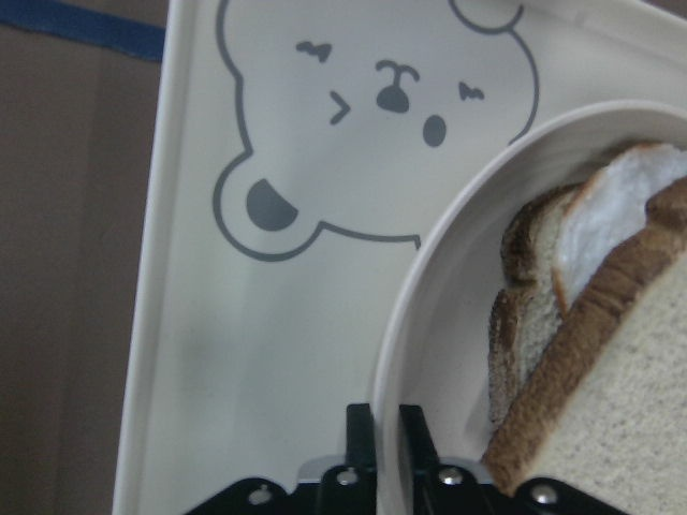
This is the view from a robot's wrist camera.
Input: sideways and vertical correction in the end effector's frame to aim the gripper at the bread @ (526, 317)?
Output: Go 5 centimetres to the right and 4 centimetres up.
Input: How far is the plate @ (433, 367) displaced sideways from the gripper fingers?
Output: Right by 2 centimetres.
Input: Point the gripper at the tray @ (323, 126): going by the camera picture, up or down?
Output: Up.
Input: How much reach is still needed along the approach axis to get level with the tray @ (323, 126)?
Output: 1 centimetre.
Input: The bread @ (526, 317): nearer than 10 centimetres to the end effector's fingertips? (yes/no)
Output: Yes.
